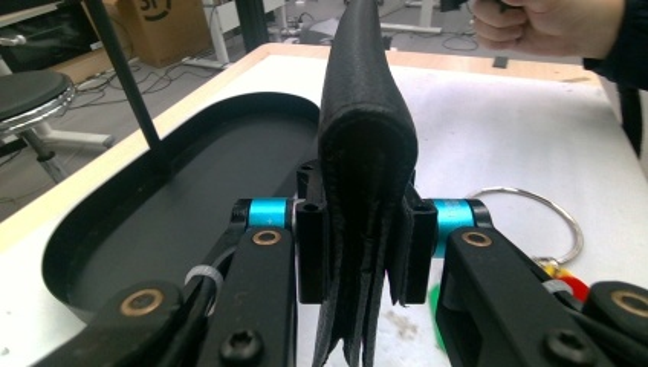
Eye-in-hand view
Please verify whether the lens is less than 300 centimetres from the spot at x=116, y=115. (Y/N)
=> Y
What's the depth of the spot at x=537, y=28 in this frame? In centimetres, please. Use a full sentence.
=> The distance from the camera to the spot at x=537, y=28 is 32.5 centimetres.
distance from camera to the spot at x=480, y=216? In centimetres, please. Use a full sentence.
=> The spot at x=480, y=216 has a depth from the camera of 8.7 centimetres.
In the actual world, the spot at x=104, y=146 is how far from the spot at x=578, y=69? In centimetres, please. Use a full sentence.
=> The vector from the spot at x=104, y=146 to the spot at x=578, y=69 has a length of 172.8 centimetres.
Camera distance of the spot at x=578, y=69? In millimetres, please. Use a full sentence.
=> Measured from the camera, the spot at x=578, y=69 is 472 millimetres away.
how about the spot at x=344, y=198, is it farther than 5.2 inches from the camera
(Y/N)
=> N
